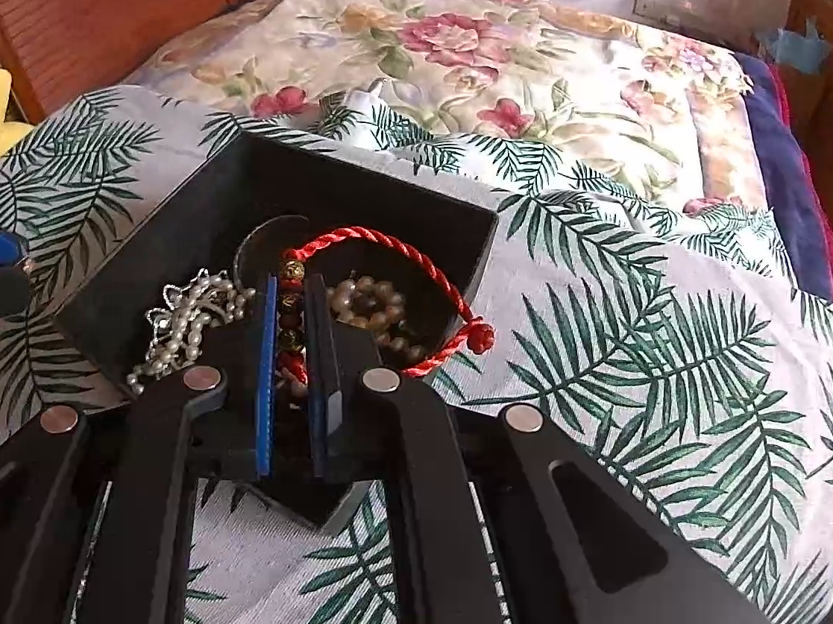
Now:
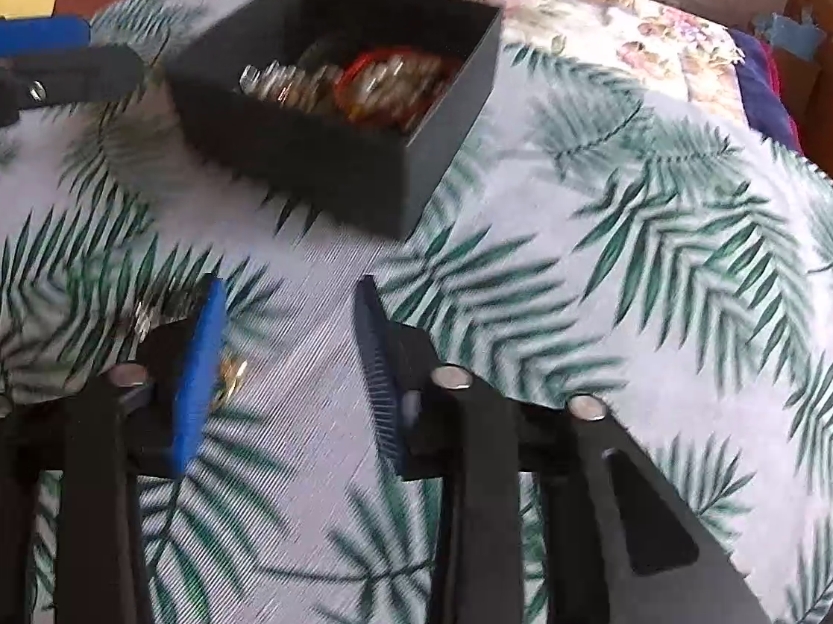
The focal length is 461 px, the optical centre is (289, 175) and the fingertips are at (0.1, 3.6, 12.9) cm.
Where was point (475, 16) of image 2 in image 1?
[460, 225]
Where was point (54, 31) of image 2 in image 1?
out of view
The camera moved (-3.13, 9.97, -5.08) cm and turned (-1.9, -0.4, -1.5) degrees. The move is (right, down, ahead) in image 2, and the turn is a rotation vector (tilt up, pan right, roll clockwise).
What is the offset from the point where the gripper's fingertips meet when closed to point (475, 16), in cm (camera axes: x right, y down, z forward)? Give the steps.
Same point in image 1: (460, 225)
Lens distortion: too large to triangulate
Estimated depth ≈ 21.9 cm
Right of the camera ≈ 9.8 cm
Down from the camera ≈ -8.4 cm
Offset = (right, down, depth) - fingertips = (9.8, -8.4, 21.9) - (0.1, 3.6, 12.9) = (9.7, -12.0, 9.0) cm
If I closed now, would that point be between the fingertips? no
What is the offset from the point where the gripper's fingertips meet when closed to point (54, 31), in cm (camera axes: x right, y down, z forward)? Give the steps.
Same point in image 1: out of view, so can't triangulate
Estimated depth ≈ 19.1 cm
Right of the camera ≈ -11.2 cm
Down from the camera ≈ -6.9 cm
Offset = (right, down, depth) - fingertips = (-11.2, -6.9, 19.1) - (0.1, 3.6, 12.9) = (-11.3, -10.5, 6.2) cm
If I closed now, would that point be between the fingertips? no
